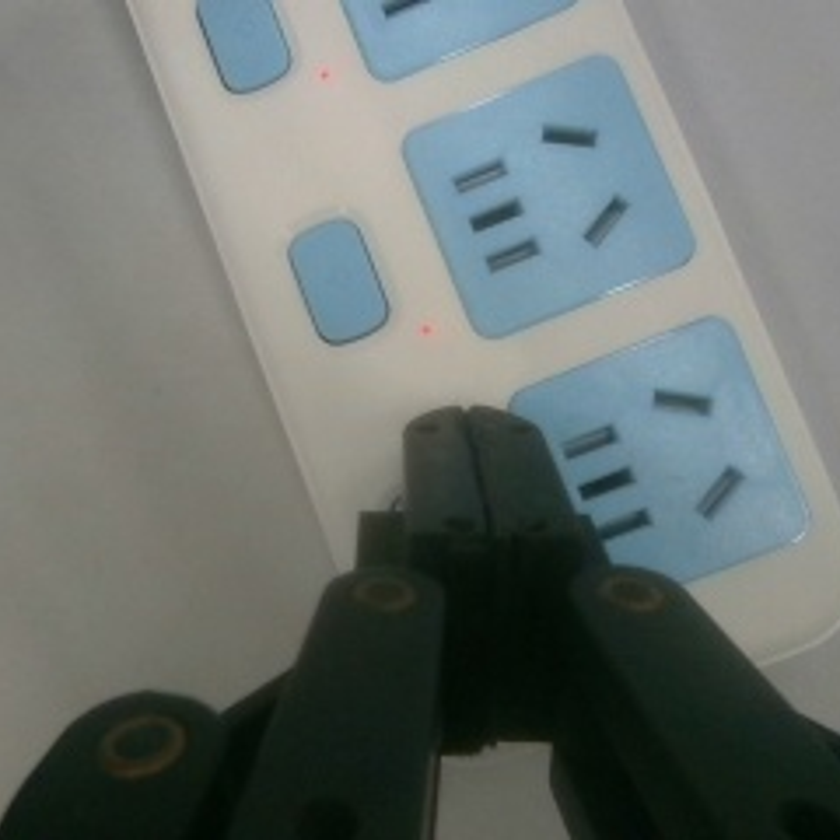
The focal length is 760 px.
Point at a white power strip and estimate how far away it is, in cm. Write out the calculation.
Location: (467, 232)
Endpoints: (274, 397), (720, 230)
Size in pixels = √((720 − 274)² + (397 − 230)²) = 476 px
Actual size ≈ 6.9 cm
Distance = focal length × actual size ÷ size in pixels = 760 × 6.9 ÷ 476 = 11.0 cm
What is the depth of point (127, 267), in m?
0.145
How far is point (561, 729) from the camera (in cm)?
7.6
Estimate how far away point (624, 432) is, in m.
0.108
